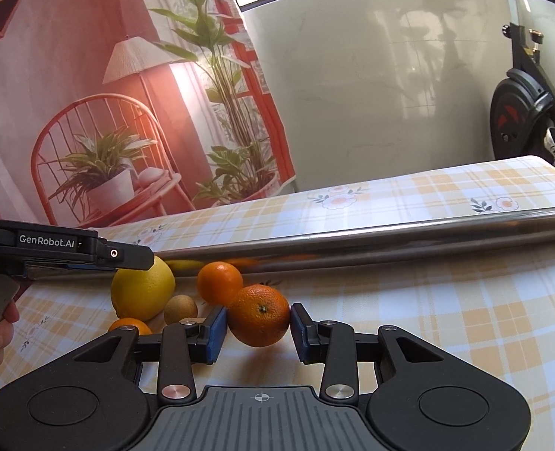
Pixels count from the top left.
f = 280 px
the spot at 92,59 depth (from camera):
54 centimeters.
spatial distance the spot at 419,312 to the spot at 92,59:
89 centimeters.
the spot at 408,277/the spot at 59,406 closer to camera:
The spot at 59,406.
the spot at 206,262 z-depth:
24 centimeters.
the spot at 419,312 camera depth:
15 centimeters.
